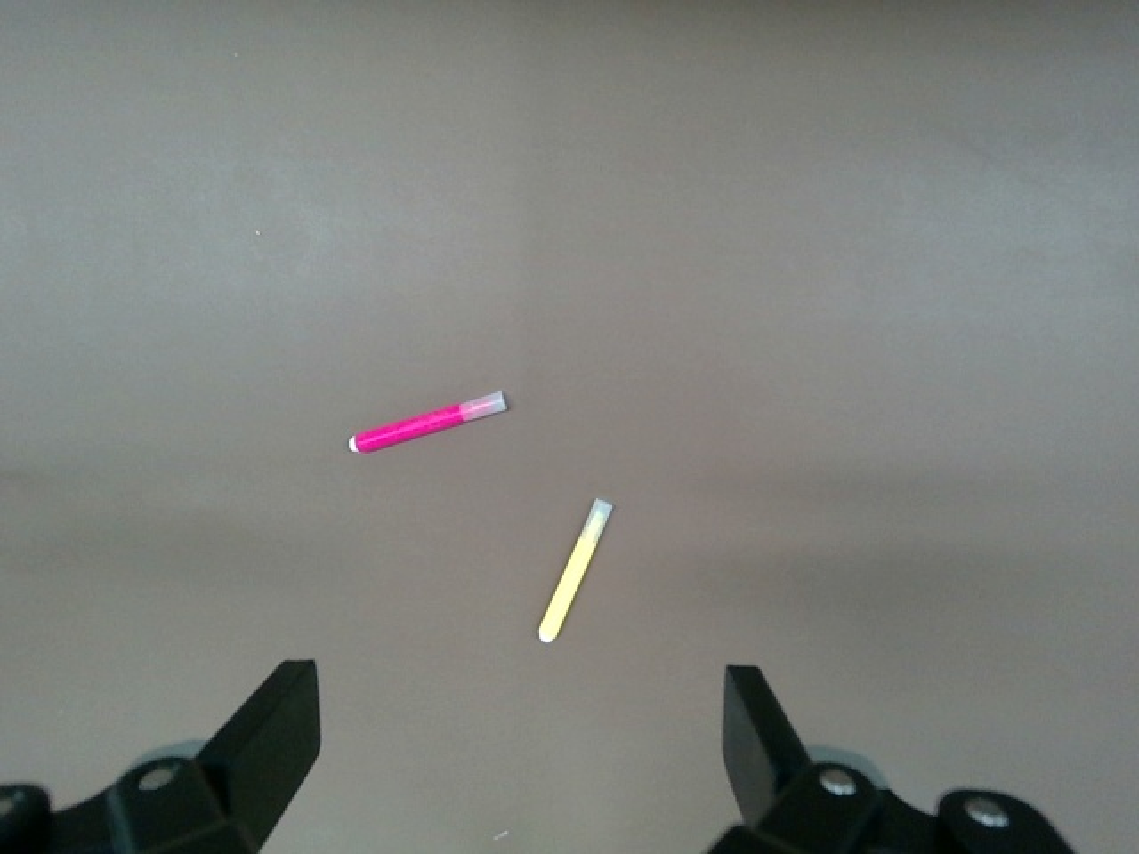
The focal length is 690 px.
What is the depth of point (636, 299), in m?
0.551
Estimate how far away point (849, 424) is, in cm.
56.3
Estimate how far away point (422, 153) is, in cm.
53.7
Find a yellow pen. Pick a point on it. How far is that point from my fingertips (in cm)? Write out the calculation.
Where the fingertips would meet: at (528, 680), depth ≈ 16.4 cm
Yellow pen: at (573, 570), depth ≈ 58.3 cm
Forward = object depth - fingertip depth = 58.3 - 16.4 = 41.9 cm
Right of the fingertips ≈ 1.1 cm
Down from the fingertips ≈ 5.9 cm
Total distance = sqrt(forward^2 + right^2 + down^2) = sqrt(41.9^2 + 1.1^2 + 5.9^2) = 42.3 cm
